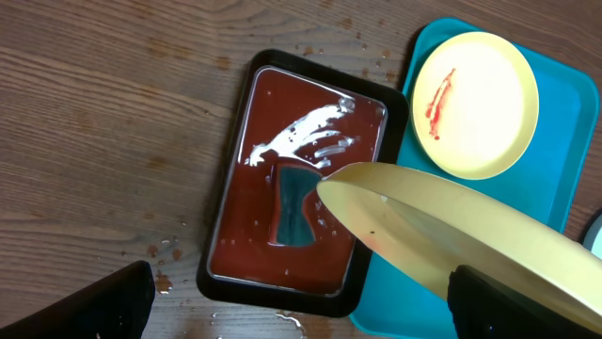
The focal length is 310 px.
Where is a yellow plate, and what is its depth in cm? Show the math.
Position in the image: (475, 98)
Endpoints: (475, 32), (475, 179)
Apparent size = 179 - 32 = 147 px
Physical size ~ 19.2 cm
Distance from the camera = focal length * physical size / apparent size = 310 * 19.2 / 147 = 40.5 cm
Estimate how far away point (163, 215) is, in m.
0.341
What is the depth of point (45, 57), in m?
0.307
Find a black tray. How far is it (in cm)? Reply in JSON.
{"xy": [220, 290], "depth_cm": 34.8}
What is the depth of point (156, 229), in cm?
34.1
